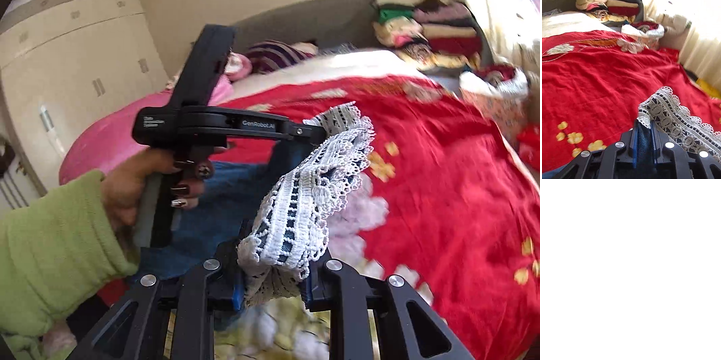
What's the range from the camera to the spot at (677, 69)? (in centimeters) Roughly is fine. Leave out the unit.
35
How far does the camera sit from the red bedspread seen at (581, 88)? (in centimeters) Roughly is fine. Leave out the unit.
21
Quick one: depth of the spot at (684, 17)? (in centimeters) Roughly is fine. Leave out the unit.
115
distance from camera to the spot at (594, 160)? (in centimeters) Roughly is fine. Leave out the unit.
6
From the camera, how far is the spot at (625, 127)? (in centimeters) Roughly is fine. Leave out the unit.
17
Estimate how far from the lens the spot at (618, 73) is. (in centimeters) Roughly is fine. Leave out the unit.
27
